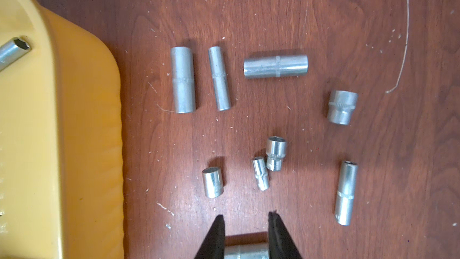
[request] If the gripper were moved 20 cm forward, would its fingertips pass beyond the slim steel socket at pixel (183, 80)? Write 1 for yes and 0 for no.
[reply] 1
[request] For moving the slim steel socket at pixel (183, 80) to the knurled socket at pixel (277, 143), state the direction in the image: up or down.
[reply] Down
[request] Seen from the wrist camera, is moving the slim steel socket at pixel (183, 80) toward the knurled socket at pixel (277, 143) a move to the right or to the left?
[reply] Right
